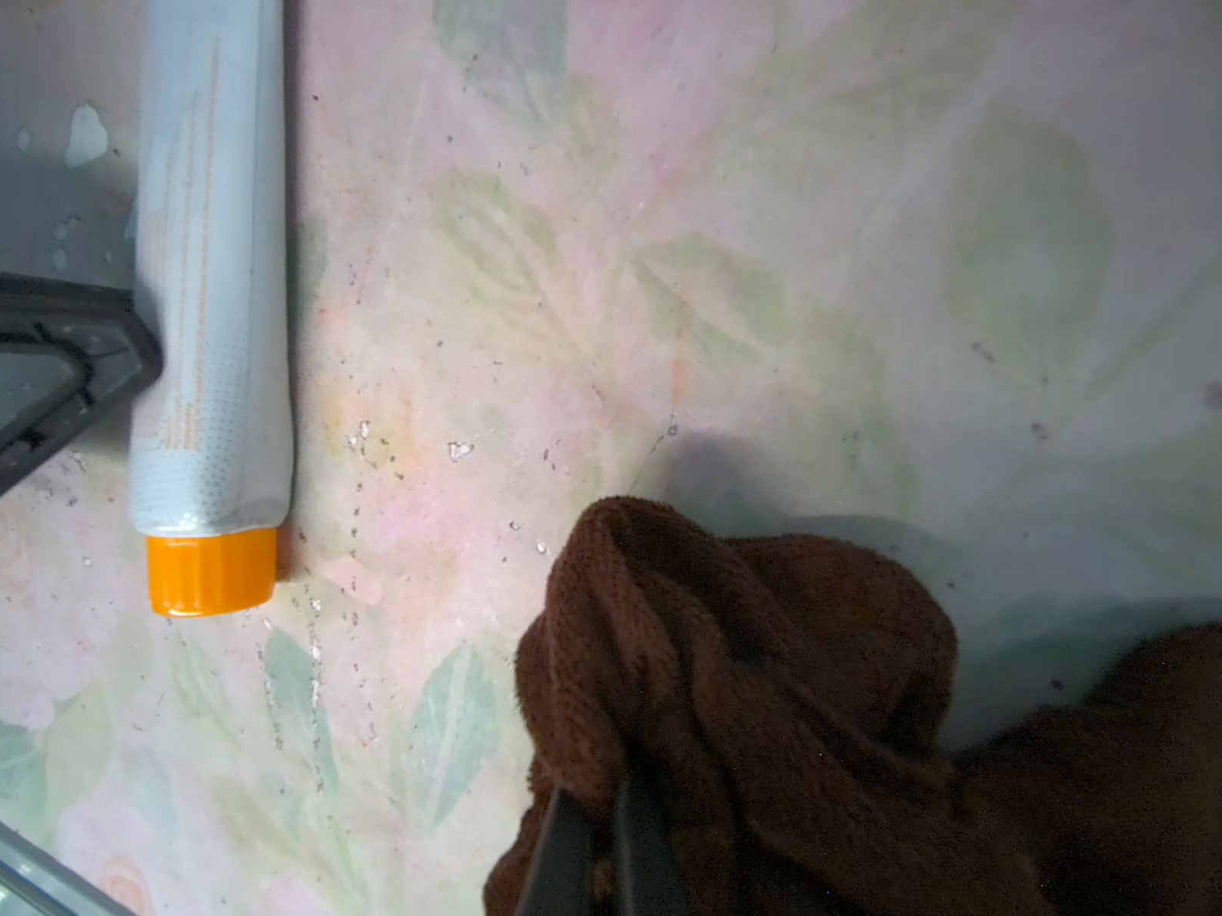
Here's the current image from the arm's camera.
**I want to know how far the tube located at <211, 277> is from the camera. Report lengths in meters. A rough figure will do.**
0.13

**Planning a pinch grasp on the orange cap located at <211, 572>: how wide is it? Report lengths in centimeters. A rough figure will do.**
2

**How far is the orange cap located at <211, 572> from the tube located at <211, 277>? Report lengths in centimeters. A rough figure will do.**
7

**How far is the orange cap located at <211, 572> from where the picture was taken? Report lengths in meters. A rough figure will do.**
0.14

